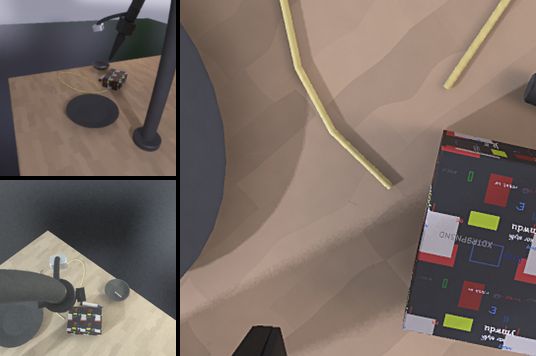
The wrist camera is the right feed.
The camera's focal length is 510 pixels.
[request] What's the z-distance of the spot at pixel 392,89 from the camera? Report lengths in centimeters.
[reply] 26.0 cm
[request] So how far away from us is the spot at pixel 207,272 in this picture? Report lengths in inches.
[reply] 11.9 in
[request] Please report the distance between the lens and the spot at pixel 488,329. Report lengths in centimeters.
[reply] 22.8 cm
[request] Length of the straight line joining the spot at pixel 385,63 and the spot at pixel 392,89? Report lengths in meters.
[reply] 0.013 m
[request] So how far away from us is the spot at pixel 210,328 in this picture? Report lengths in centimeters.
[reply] 31.0 cm
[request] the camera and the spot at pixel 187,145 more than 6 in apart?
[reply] Yep
